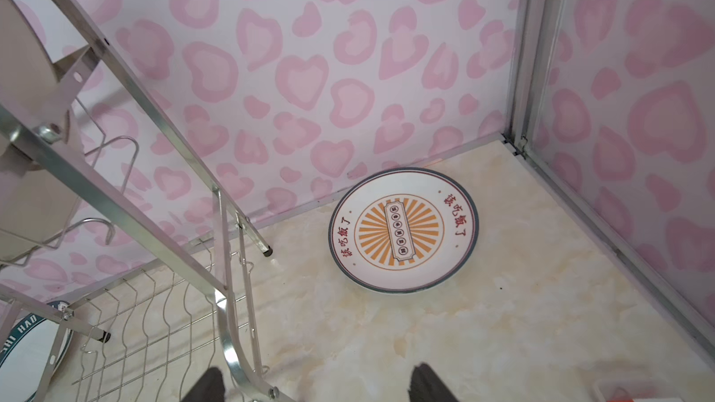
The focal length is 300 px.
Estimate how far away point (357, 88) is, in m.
0.426
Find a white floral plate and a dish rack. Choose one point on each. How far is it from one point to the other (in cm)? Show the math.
White floral plate: pixel (404, 219), depth ≈ 43.4 cm
Dish rack: pixel (125, 364), depth ≈ 46.1 cm
Gap across the image ≈ 47.2 cm
Depth gap = 46.1 - 43.4 = 2.7 cm
Straight-line distance = √(gap across the image² + depth gap²) = √(47.2² + 2.7²) = 47.3 cm
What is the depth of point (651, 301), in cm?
28.8
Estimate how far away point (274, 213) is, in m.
0.560
